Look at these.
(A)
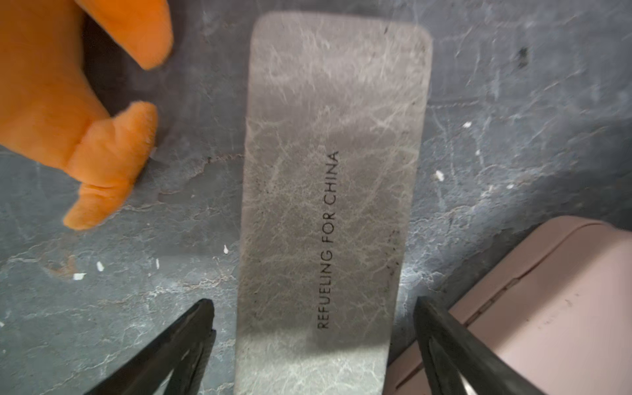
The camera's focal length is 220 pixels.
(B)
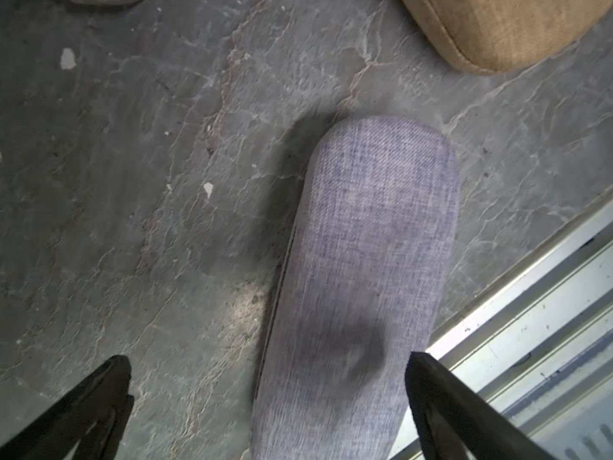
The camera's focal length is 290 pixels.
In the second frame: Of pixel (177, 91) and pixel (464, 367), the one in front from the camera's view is pixel (177, 91).
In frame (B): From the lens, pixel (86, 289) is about 12.1cm away.
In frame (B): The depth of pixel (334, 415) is 11.6cm.
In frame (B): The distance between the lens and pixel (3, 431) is 13.0cm.
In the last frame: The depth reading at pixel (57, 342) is 12.4cm.
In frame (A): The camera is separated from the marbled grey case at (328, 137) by 8.0cm.
